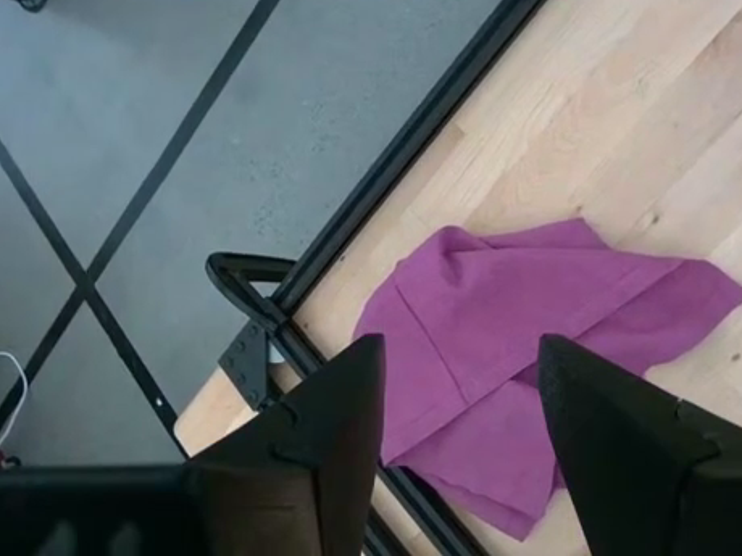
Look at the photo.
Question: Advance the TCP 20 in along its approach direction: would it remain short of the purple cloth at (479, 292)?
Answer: No

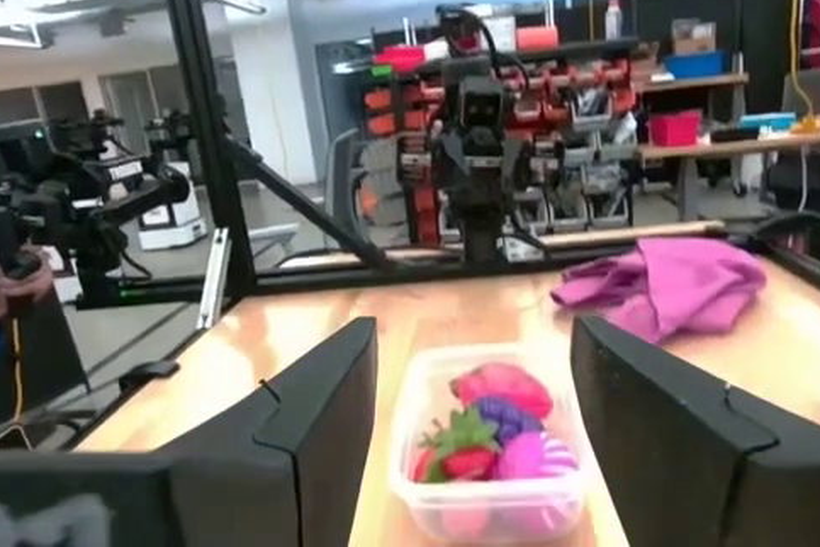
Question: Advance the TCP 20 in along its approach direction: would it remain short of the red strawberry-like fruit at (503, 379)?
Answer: No

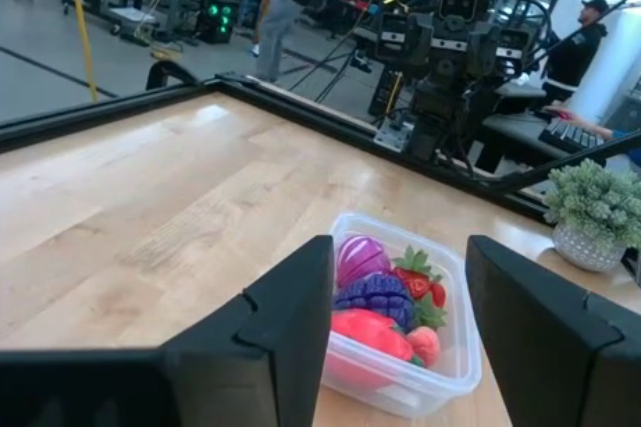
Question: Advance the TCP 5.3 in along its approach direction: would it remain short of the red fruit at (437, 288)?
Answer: Yes

